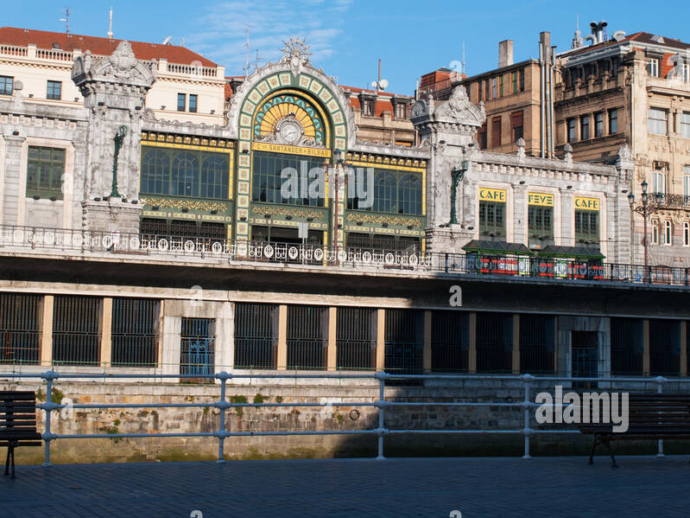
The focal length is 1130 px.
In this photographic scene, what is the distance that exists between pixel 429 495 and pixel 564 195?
53819 mm

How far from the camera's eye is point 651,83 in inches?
3000

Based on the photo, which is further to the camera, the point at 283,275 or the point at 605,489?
the point at 283,275

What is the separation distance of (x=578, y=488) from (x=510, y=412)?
34050mm

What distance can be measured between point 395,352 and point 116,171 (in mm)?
15887

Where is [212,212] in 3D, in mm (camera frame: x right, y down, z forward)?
(-6609, -2334, 56171)

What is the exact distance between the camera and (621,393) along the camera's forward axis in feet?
60.5

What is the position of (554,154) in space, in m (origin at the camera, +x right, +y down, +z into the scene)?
(14.74, -7.35, 79.18)

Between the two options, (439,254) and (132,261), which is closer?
(132,261)

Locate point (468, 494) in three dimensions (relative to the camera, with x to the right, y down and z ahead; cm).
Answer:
(153, 291, 1409)

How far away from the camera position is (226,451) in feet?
123

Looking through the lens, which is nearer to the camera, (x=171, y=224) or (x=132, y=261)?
(x=132, y=261)

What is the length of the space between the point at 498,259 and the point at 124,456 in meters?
23.7

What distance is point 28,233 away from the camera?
171 feet

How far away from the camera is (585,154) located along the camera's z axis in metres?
78.3

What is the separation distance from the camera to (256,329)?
50.4 meters

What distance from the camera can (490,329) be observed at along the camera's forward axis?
5534 centimetres

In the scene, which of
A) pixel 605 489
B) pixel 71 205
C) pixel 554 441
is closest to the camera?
pixel 605 489

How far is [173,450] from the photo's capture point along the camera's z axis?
124 feet

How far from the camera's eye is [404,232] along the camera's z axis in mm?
60479

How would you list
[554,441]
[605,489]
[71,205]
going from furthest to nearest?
[71,205] > [554,441] > [605,489]

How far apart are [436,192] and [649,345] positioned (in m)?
13.8

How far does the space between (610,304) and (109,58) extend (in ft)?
92.2
